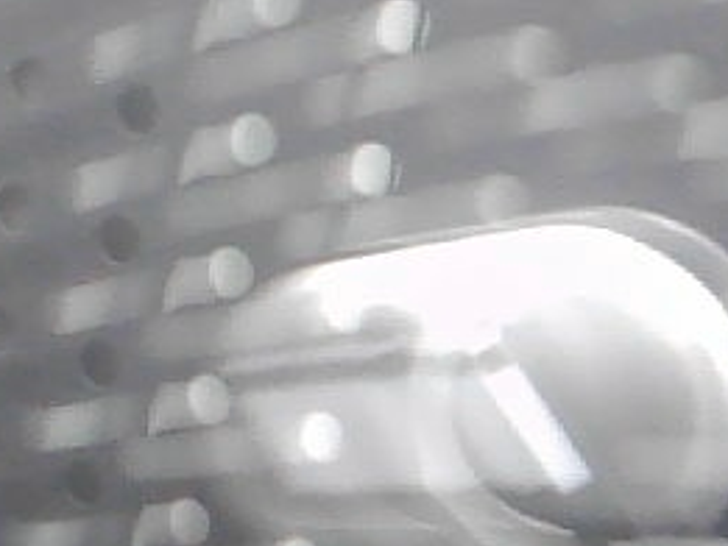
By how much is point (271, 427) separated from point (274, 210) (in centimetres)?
2.9

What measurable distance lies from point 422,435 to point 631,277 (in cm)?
3.5

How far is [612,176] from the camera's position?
0.16 metres

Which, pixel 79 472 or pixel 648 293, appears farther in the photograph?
pixel 79 472

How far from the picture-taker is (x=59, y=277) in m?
0.20

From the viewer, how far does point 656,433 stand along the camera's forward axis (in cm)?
16.2

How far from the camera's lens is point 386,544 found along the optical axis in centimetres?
18.1

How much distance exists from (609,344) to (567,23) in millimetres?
38

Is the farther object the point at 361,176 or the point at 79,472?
the point at 79,472

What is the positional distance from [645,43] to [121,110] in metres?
0.07

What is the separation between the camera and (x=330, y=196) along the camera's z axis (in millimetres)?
178

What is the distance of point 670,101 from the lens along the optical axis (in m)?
0.15

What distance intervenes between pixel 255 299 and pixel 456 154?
0.115ft

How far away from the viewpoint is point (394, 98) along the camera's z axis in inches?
6.76

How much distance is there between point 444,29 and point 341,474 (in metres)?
0.06

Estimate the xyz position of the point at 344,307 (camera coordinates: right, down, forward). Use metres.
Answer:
(-0.003, 0.005, 0.177)

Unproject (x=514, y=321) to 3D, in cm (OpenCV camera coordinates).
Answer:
(1.8, 0.6, 16.9)

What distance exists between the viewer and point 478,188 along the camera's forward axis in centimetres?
16.9

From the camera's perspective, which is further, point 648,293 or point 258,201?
point 258,201

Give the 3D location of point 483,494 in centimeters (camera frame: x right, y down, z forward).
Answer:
(1.5, 2.8, 17.4)

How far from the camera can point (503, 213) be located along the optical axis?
168mm
